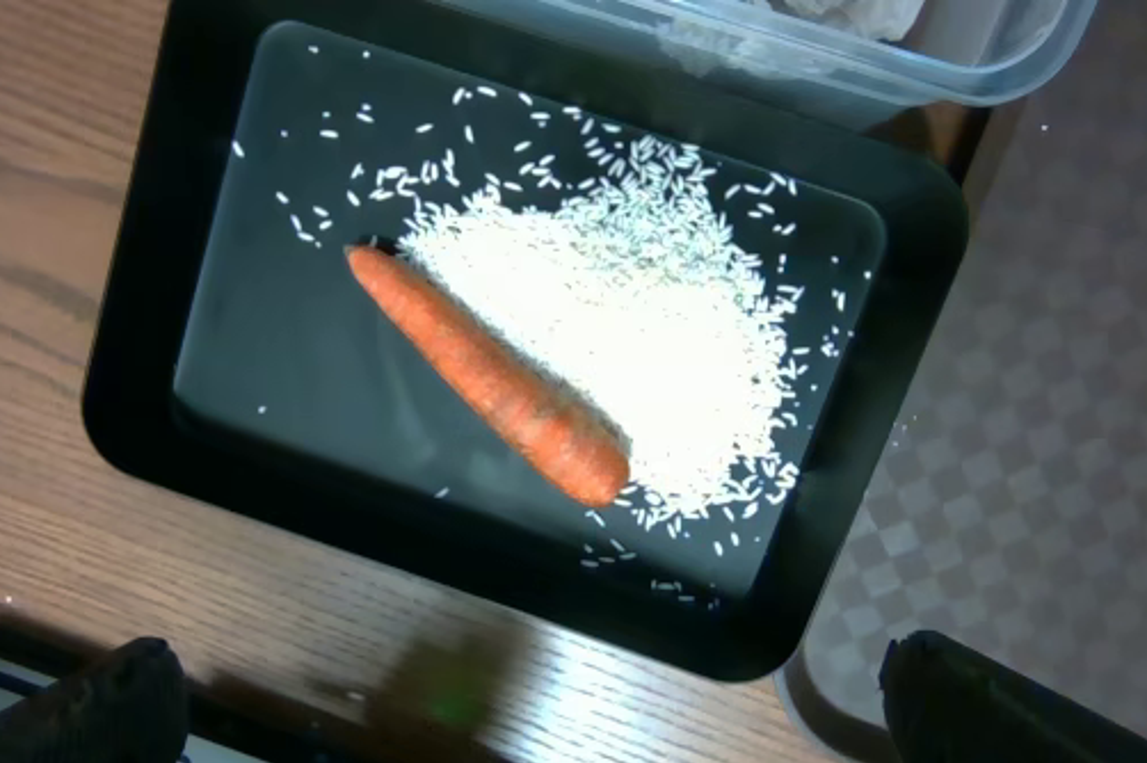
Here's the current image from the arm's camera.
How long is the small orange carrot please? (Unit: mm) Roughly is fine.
About 135 millimeters

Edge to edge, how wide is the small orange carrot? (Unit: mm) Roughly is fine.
About 25 millimeters

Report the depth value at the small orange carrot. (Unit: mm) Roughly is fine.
About 268 millimeters

